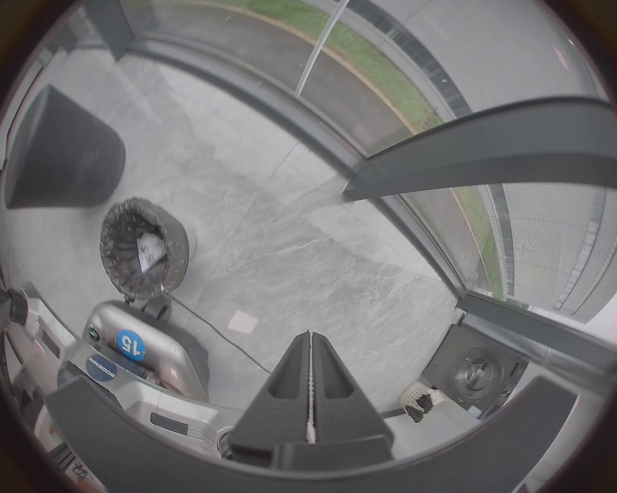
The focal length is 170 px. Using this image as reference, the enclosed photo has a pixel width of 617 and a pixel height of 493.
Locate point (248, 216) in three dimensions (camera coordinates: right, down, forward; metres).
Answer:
(-0.216, -0.108, 0.575)

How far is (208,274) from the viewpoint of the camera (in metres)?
0.550

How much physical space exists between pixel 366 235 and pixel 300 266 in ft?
1.086

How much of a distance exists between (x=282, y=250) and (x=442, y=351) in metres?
1.694

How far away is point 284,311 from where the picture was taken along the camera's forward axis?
656 mm

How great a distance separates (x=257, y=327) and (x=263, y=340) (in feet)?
0.236

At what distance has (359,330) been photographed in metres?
0.795

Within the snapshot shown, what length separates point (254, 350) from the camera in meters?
0.632

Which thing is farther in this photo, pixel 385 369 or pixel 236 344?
pixel 385 369

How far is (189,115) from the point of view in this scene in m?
0.439

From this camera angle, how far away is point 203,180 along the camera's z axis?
50.6cm

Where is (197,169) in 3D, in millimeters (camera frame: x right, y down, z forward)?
(-393, -273, 494)

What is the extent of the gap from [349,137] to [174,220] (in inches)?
25.17

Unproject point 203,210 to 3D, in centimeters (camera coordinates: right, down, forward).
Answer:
(-37.0, -12.6, 52.2)

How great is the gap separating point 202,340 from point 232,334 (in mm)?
136

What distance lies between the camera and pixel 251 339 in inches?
24.57

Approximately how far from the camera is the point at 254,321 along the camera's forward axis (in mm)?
621

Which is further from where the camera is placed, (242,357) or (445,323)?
(445,323)

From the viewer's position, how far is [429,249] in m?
0.823

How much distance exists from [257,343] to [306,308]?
0.849 ft

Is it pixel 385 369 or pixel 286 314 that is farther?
pixel 385 369
